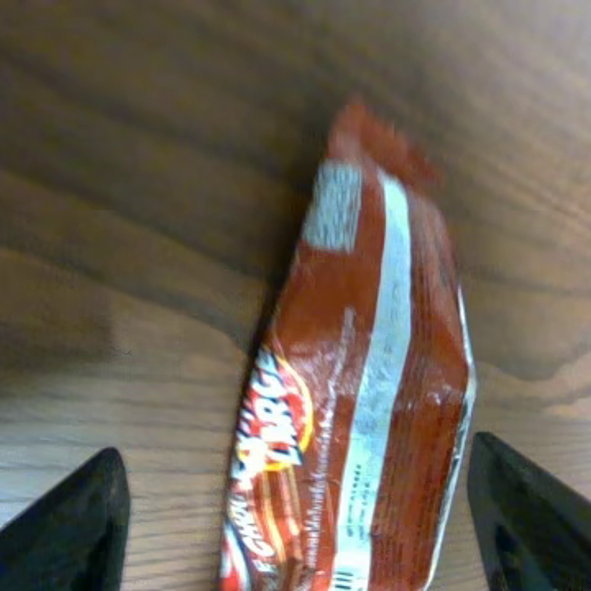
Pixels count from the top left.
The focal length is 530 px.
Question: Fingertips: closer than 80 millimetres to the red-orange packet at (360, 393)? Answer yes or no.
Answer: Yes

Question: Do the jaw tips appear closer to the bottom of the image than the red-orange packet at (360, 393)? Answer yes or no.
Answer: Yes

